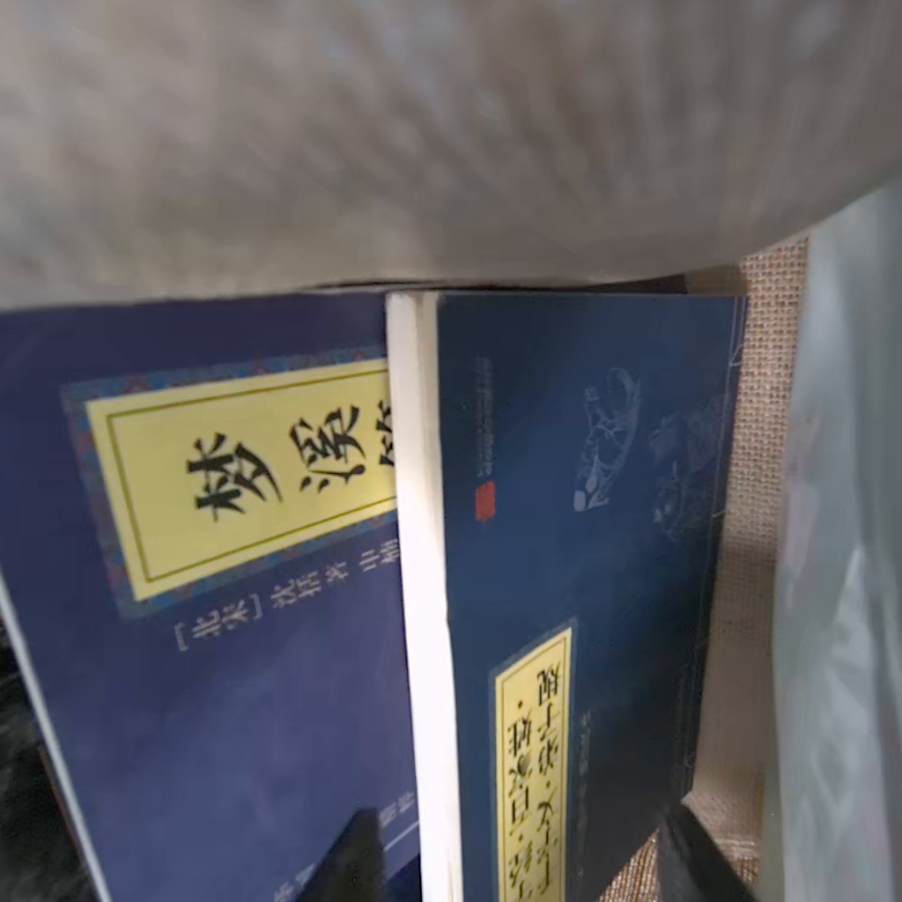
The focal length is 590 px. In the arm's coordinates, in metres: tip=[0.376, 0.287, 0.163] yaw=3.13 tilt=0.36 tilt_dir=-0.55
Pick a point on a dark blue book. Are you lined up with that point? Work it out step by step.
Dark blue book: at (579, 585)
Where the gripper would land: (584, 624)
Offset right in the image ~ -0.002 m
Offset up in the image ~ 0.010 m
Image right, in the arm's axes = (cos(yaw), sin(yaw)) = (cos(3.13), sin(3.13)) = (-1.000, 0.012)
Image up, in the arm's axes = (-sin(yaw), cos(yaw)) = (-0.012, -1.000)
Move = offset right * image right + offset up * image up = -0.002 * (-1.000, 0.012) + 0.010 * (-0.012, -1.000) = (0.002, -0.010) m
Target = tip + move = (0.376, 0.287) + (0.002, -0.010) = (0.378, 0.277) m
Distance to move = sqrt(0.002**2 + (-0.010)**2) = 0.010 m
Lined up (within 0.02 m)? 0.010 < 0.02, so yes
